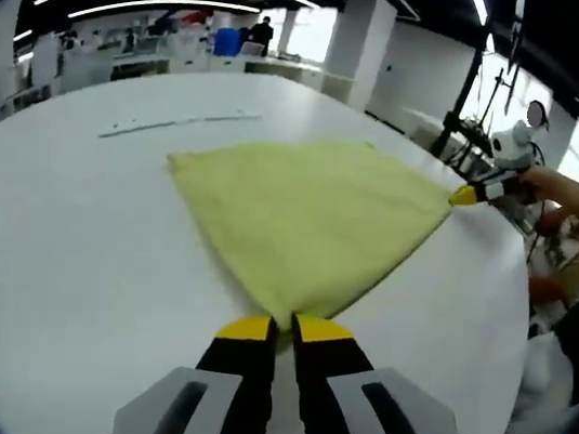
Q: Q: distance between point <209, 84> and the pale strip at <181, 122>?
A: 36 cm
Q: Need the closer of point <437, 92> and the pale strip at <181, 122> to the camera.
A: the pale strip at <181, 122>
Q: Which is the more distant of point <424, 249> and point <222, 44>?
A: point <222, 44>
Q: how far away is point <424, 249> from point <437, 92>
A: 471 cm
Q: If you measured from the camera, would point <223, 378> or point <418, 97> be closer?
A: point <223, 378>
